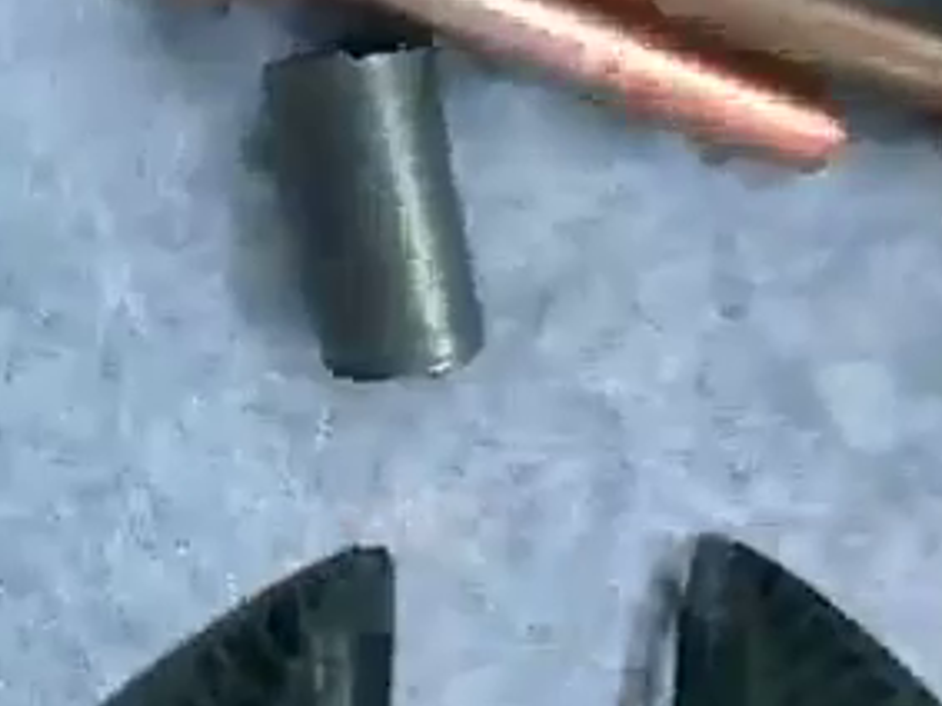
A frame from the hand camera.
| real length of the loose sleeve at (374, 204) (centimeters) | 3.9 |
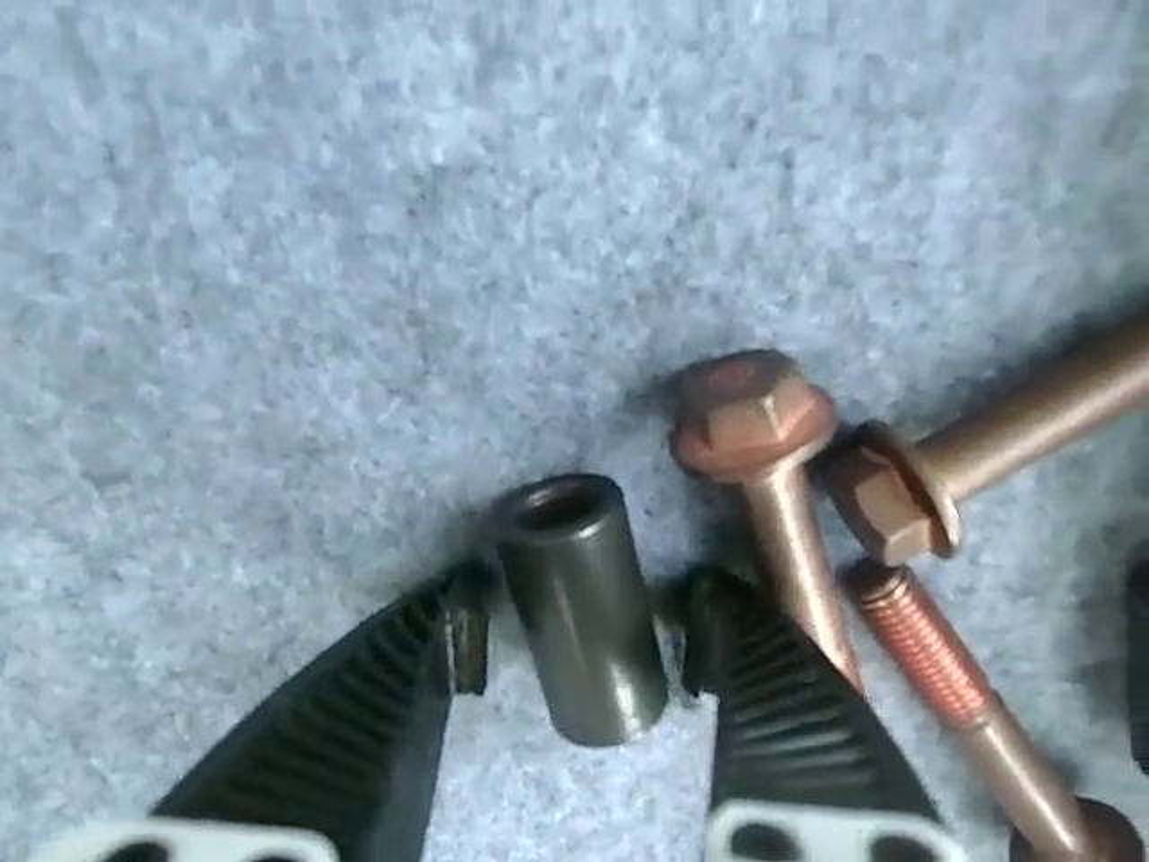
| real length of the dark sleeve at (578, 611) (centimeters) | 4.2 |
